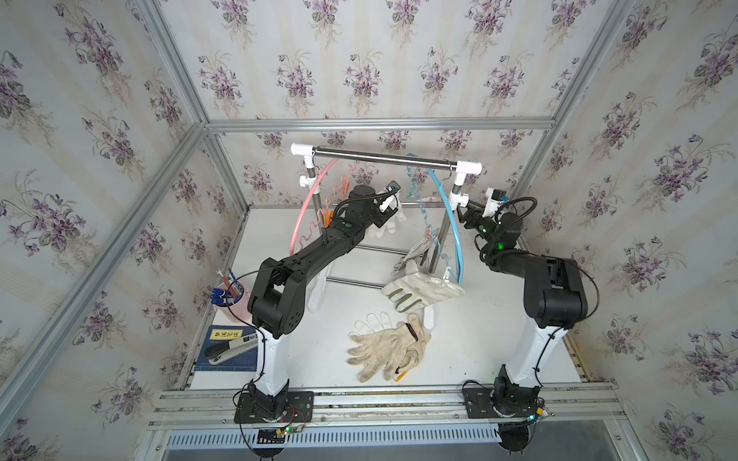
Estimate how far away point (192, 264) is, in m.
0.940
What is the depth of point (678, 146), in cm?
62.6
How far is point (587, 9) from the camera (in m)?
0.752
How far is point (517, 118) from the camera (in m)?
0.982
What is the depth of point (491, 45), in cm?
82.5
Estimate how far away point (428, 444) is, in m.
0.704
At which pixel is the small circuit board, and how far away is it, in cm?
(278, 436), 73.2 cm
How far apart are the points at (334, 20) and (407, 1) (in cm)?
20.2
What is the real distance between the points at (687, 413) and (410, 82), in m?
1.077
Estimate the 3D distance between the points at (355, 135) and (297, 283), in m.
0.711
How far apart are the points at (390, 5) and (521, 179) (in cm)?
80.9
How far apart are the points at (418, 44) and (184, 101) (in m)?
0.733
